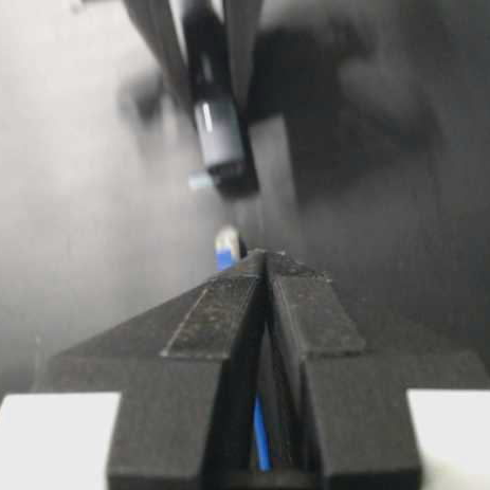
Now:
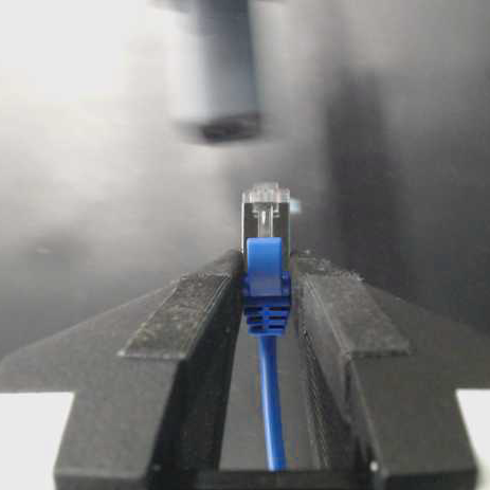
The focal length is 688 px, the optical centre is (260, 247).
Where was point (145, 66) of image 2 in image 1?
[117, 74]
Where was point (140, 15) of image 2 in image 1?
[113, 43]
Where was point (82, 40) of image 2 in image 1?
[72, 61]
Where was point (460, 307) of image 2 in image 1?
[339, 208]
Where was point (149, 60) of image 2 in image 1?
[120, 71]
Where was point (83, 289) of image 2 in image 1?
[74, 218]
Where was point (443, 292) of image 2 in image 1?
[327, 200]
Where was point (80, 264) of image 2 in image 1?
[72, 202]
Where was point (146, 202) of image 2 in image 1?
[119, 159]
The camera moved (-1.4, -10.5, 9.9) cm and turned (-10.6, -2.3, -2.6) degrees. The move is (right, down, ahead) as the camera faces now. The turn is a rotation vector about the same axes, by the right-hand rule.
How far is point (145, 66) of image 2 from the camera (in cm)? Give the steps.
Same point in image 1: (117, 74)
Lens distortion: small
With the camera's turn undone = (117, 74) rotated by (10.6, 2.3, 2.6) degrees = (148, -74)
Disparity in y = -74 - 66 = -140 px
Pixels from centre = -74 - 247 = -321 px
Depth = (focal length × move down - pixels from centre × move ahead) / disparity = (688 × (-10.5) - (-321) × 9.9) / (-140) = (-7224 - (-3177.9)) / (-140) = -4046.1 / (-140) = 28.9 cm
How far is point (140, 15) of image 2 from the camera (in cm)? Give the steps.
Same point in image 1: (113, 43)
Lens distortion: small
With the camera's turn undone = (113, 43) rotated by (10.6, 2.3, 2.6) degrees = (145, -110)
Disparity in y = -110 - 15 = -125 px
Pixels from centre = -110 - 247 = -357 px
Depth = (focal length × move down - pixels from centre × move ahead) / disparity = (688 × (-10.5) - (-357) × 9.9) / (-125) = (-7224 - (-3534.3)) / (-125) = -3689.7 / (-125) = 29.5 cm
